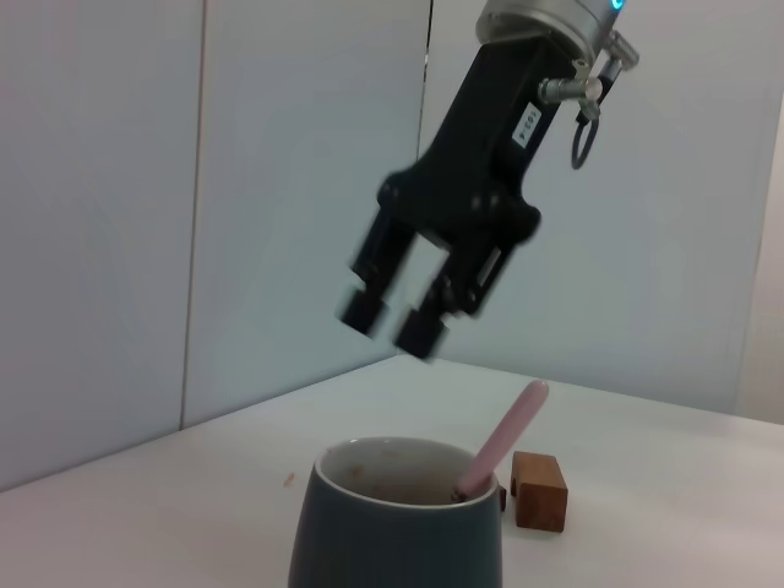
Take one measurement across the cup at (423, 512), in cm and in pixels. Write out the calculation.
True size ≈ 8.2 cm
Edge pixels: (300, 512), (500, 512)
Size in the image = 500 - 300 = 200 px
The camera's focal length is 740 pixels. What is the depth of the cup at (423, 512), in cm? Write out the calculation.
Distance from the camera = focal length · true size / size in the image = 740 · 8.2 / 200 = 30.3 cm
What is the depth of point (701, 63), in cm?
79.4
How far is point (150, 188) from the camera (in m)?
0.53
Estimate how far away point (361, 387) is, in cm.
77.0
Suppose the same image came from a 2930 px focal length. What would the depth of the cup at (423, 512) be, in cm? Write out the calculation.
Distance from the camera = focal length · true size / size in the image = 2930 · 8.2 / 200 = 120.1 cm
